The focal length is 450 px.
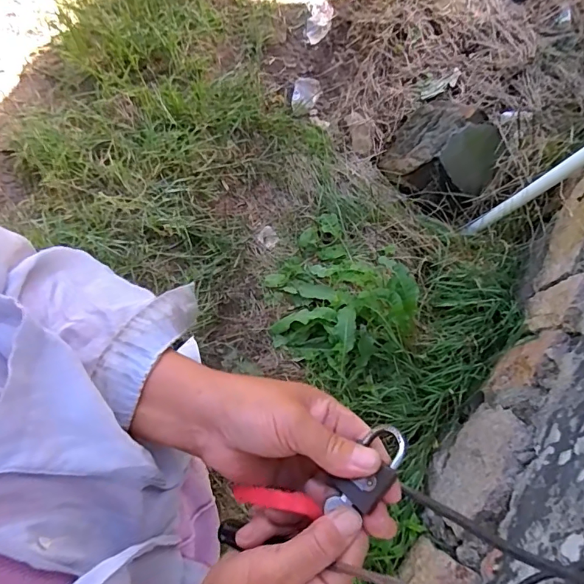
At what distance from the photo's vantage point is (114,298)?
12.95 inches

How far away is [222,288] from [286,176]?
45.2cm

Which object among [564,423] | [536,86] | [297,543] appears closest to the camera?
[297,543]

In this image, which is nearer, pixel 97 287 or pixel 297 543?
pixel 297 543

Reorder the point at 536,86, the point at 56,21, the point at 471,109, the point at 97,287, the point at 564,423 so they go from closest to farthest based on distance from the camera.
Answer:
the point at 97,287, the point at 564,423, the point at 471,109, the point at 56,21, the point at 536,86

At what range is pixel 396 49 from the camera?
1719 millimetres

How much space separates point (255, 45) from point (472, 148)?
34.36 inches

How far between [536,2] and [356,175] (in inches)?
43.90

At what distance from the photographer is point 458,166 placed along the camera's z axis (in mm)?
1362

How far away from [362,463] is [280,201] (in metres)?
1.27

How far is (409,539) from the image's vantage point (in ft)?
3.35

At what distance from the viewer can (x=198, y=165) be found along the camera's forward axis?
1389 millimetres

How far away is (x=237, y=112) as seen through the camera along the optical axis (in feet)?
4.78

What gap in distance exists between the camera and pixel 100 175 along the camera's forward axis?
4.337 feet

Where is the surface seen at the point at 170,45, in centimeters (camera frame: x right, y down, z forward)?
(-40.1, -81.2, 148.8)

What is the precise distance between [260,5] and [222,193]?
841 millimetres

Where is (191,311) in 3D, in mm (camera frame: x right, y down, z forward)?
(-77, 15, 346)

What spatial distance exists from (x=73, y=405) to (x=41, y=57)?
1.76 metres

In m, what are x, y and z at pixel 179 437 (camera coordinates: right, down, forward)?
(-0.071, 0.092, 0.285)

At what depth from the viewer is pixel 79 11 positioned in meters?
1.64

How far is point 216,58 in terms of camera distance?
157.4 cm

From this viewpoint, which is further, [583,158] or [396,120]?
[396,120]

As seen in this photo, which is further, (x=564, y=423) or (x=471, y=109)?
(x=471, y=109)
